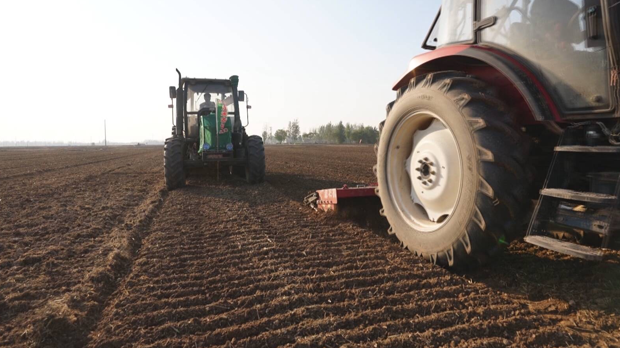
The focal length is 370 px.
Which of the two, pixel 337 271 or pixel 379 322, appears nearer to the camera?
pixel 379 322

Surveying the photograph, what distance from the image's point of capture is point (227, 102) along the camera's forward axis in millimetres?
8372

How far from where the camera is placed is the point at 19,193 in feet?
23.1

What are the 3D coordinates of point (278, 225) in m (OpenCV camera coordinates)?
(-0.34, 0.55, 4.05)

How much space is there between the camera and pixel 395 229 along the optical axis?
2.80m

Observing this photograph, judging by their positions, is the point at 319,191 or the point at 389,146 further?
the point at 319,191

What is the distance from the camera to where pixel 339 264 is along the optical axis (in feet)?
8.94

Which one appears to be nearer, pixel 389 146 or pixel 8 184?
pixel 389 146

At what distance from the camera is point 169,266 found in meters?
2.81

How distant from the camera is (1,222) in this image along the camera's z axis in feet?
14.7

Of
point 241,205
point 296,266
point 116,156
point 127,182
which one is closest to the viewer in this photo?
point 296,266

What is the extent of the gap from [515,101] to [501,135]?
1.51 feet

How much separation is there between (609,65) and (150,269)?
10.2 feet

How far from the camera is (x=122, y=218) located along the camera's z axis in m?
4.66

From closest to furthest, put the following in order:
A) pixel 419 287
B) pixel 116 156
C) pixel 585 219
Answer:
1. pixel 585 219
2. pixel 419 287
3. pixel 116 156

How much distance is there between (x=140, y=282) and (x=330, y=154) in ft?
67.6

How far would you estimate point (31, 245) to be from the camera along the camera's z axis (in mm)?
3466

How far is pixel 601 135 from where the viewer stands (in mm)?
1942

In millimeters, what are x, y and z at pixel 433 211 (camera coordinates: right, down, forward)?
(879, 268, 2609)

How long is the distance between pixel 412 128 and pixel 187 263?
2.01 metres

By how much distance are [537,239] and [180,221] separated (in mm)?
3647

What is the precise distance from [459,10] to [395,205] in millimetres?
1555

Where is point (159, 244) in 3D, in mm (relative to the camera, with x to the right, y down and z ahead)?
(-1351, 634, 3399)
